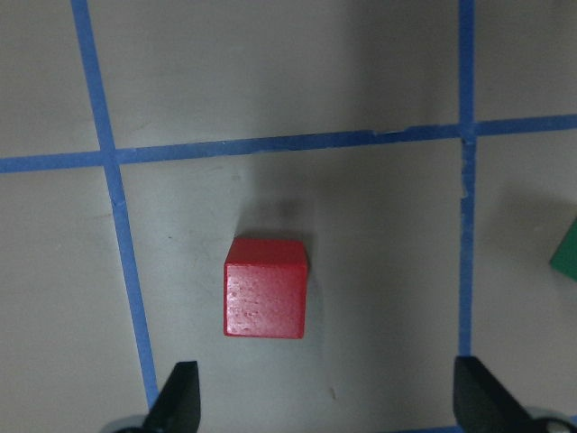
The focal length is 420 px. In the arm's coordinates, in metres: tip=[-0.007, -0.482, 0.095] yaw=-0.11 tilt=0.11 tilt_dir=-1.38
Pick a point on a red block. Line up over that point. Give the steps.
Red block: at (266, 299)
Spot straight below the gripper: (308, 285)
Gap right in the picture ≈ -0.025 m
Gap up in the picture ≈ -0.007 m
Picture right, in the arm's axes = (cos(yaw), sin(yaw)) = (cos(-0.11), sin(-0.11)) = (0.994, -0.110)
Picture up, in the arm's axes = (-sin(yaw), cos(yaw)) = (0.110, 0.994)
Move = gap right · picture right + gap up · picture up = -0.025 · (0.994, -0.110) + (-0.007) · (0.110, 0.994) = (-0.026, -0.004) m
New position = tip + move = (-0.007, -0.482) + (-0.026, -0.004) = (-0.033, -0.486) m
Distance to move = √((-0.026)² + (-0.004)²) = 0.026 m
Already lined up (within 0.02 m)? 0.026 ≥ 0.02, so no
